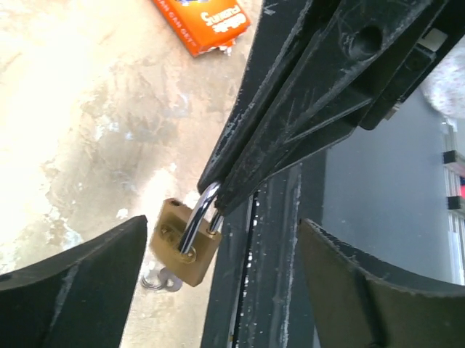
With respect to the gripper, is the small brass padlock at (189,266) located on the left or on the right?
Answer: left
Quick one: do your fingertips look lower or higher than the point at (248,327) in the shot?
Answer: higher
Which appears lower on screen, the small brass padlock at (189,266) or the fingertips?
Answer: the small brass padlock at (189,266)
